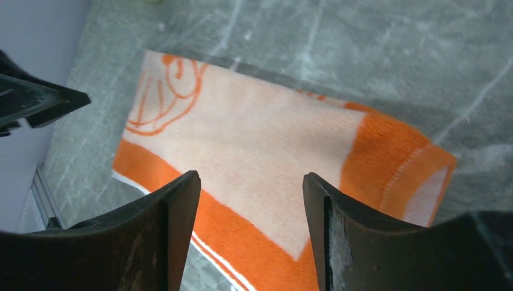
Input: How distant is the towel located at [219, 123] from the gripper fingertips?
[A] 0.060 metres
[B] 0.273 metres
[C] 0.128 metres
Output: C
